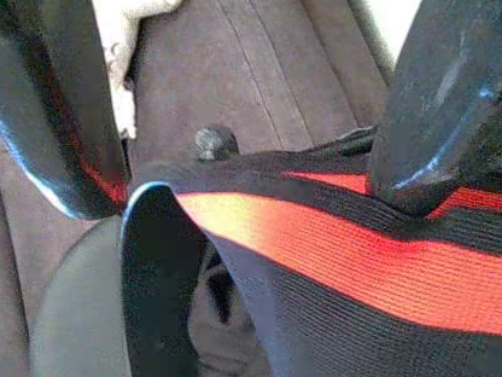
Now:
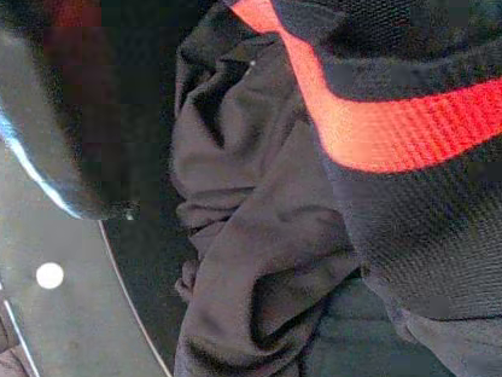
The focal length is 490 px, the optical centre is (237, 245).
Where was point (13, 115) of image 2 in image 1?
on the gripper
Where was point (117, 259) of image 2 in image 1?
out of view
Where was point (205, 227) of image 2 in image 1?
out of view
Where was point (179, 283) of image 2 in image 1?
out of view
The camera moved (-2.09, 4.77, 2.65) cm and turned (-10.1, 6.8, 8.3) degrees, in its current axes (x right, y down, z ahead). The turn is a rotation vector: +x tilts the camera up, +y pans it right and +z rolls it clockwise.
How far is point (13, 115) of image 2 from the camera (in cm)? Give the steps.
Same point in image 1: it moves with the camera, so can't triangulate
Estimated depth ≈ 6.6 cm
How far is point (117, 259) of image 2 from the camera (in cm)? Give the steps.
Same point in image 1: out of view, so can't triangulate
Estimated depth ≈ 31.7 cm
